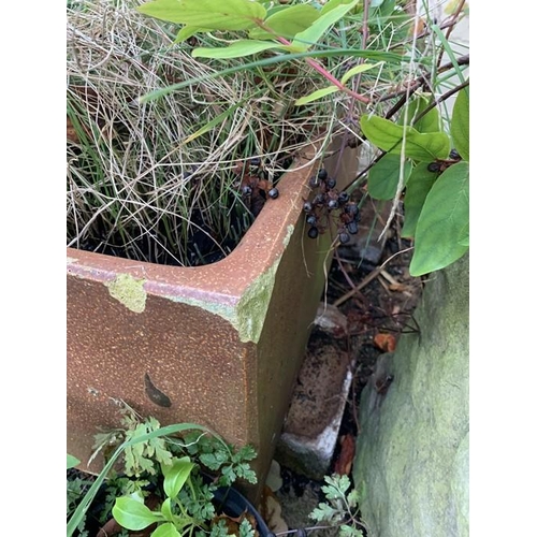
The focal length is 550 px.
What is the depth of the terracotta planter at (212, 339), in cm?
53.0
